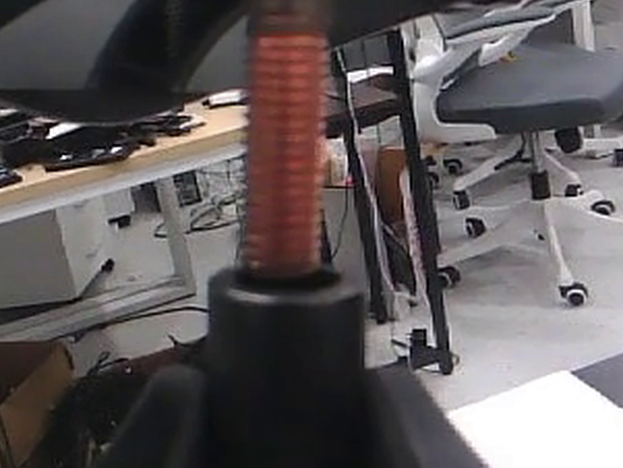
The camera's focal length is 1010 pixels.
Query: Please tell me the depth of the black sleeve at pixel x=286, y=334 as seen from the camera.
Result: Approximately 0.10 m.
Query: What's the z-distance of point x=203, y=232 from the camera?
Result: Approximately 3.48 m.
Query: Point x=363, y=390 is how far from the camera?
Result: Approximately 0.11 m.
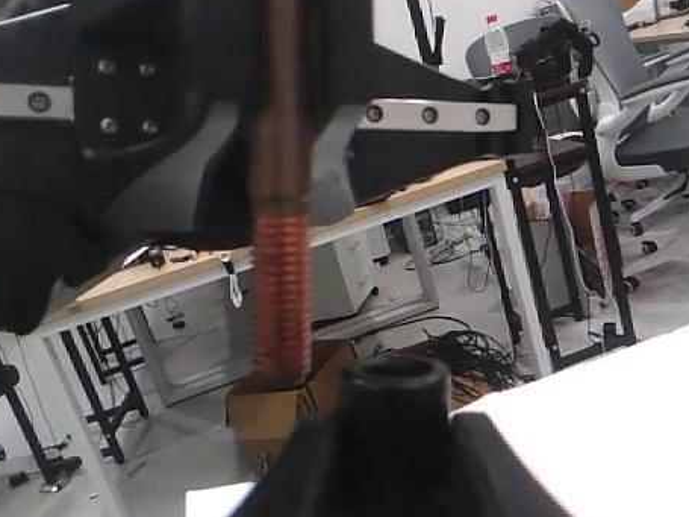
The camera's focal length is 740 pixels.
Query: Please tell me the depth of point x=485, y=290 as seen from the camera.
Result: Approximately 3.00 m.
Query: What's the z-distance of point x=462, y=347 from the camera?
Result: Approximately 2.14 m.
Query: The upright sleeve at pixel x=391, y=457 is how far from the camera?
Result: Approximately 0.11 m.
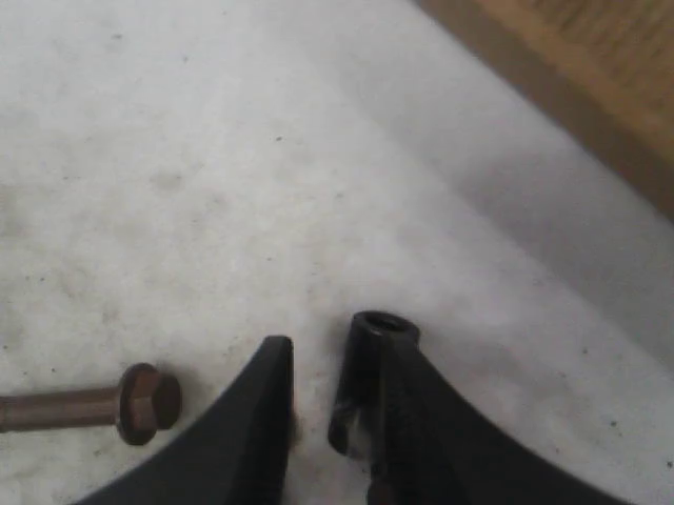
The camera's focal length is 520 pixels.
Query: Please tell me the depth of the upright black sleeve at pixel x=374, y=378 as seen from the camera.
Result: Approximately 0.13 m.
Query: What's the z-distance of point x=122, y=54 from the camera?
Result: Approximately 0.14 m.
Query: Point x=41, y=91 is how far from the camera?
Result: Approximately 0.14 m.
